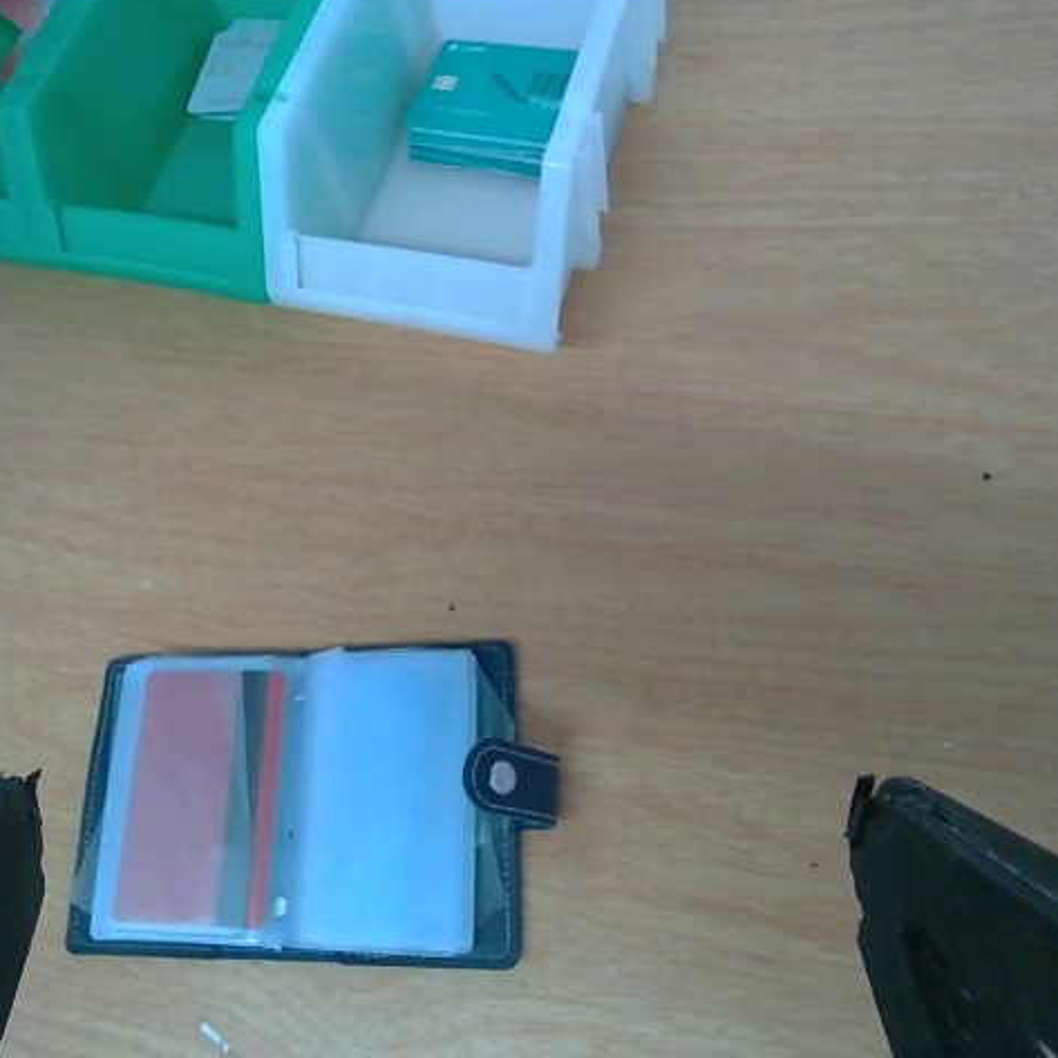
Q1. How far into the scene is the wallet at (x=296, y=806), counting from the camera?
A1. 29.5 centimeters

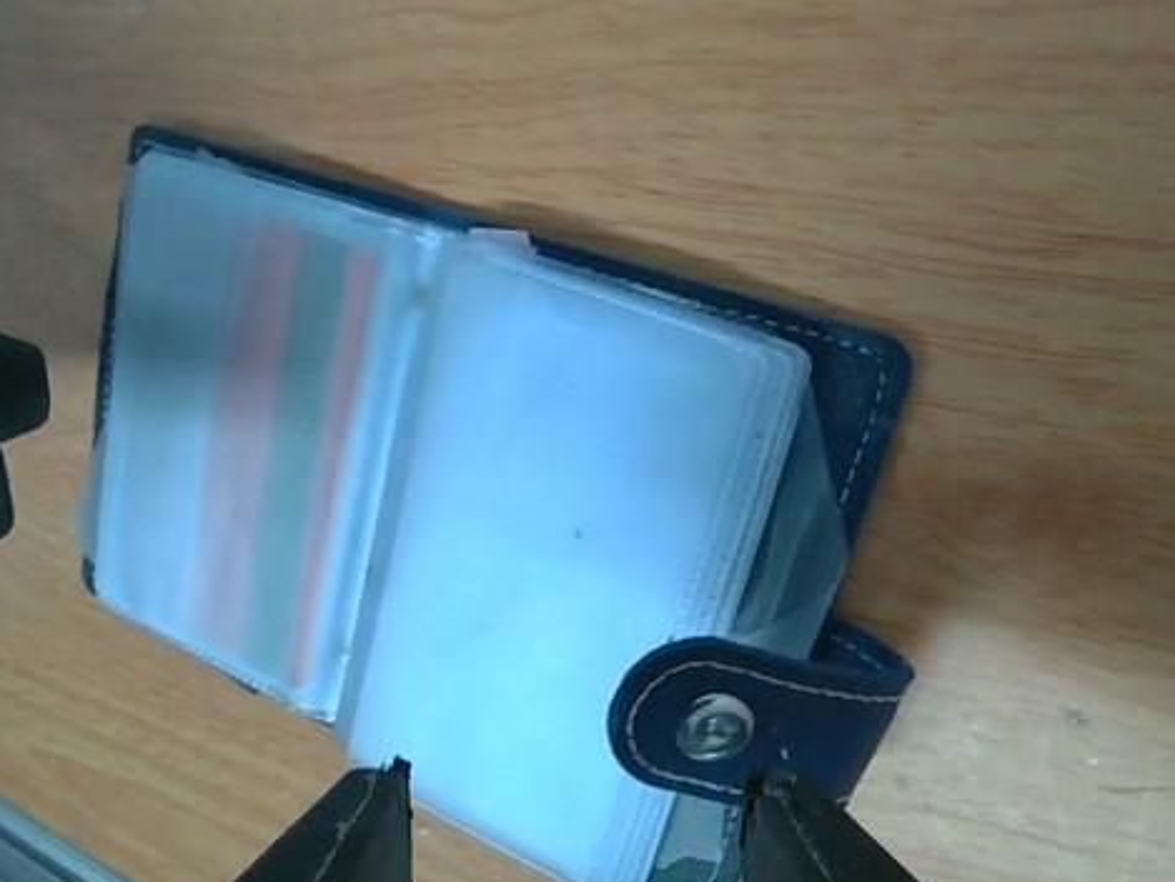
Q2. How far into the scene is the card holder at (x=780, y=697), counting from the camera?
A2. 12.0 centimeters

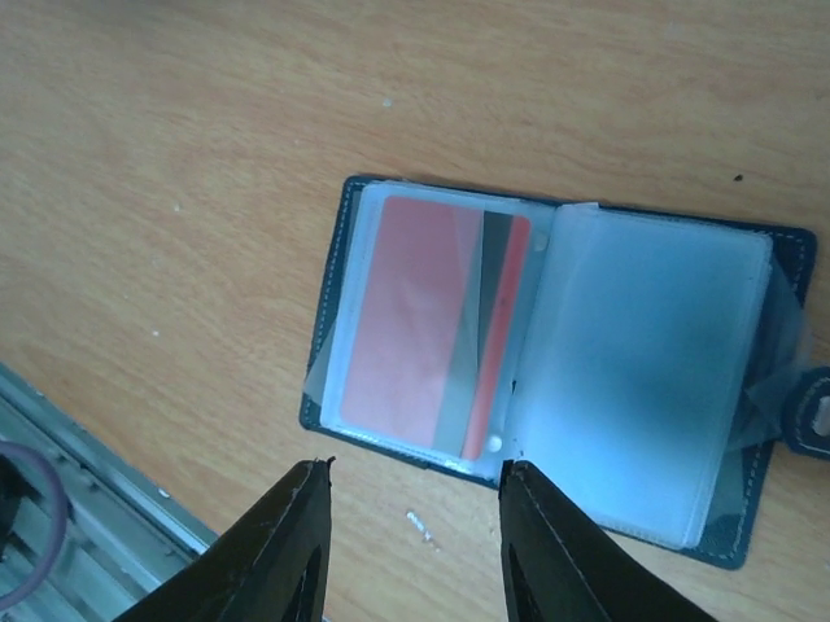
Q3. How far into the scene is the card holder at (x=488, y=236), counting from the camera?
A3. 17.4 centimeters

